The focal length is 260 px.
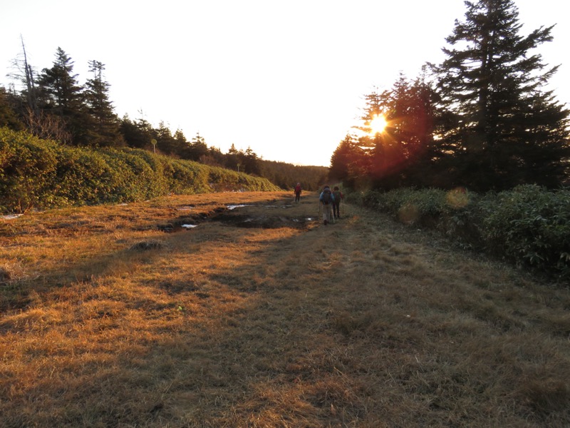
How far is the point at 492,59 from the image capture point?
45.7 ft

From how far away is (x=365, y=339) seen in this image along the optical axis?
3207mm

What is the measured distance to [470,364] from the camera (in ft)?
8.91

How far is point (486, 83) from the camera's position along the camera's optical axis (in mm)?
13820

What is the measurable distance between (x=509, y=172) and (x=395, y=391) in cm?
1553

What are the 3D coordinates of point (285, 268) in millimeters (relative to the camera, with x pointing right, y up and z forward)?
(8, -1255, 5891)

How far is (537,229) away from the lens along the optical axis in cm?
511

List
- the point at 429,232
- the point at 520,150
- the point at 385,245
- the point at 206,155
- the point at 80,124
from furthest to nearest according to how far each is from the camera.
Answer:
the point at 206,155, the point at 80,124, the point at 520,150, the point at 429,232, the point at 385,245

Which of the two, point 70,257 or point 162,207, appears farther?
point 162,207

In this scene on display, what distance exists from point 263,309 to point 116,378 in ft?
6.69

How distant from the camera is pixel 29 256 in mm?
5461

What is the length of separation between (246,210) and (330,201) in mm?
5771

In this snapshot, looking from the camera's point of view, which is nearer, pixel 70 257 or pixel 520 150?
pixel 70 257

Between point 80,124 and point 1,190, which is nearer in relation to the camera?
point 1,190

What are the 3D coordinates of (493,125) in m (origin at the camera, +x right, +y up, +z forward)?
(11.31, 4.78, 13.88)

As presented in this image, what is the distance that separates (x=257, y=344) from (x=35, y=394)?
79.7 inches

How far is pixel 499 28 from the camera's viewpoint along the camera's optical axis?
44.5ft

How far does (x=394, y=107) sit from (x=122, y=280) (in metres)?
19.8

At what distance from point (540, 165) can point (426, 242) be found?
9.73 m

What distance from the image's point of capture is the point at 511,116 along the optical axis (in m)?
13.4

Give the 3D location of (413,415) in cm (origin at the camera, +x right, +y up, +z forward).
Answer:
(109, -170, 216)

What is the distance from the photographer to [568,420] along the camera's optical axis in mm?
2105

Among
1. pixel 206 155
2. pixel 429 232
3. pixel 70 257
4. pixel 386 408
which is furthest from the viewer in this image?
pixel 206 155
